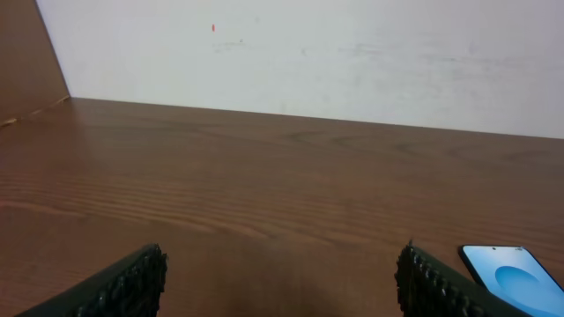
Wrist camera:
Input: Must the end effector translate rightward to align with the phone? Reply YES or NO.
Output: YES
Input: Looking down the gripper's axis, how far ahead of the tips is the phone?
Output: 13.9 centimetres
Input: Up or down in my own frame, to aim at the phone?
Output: down
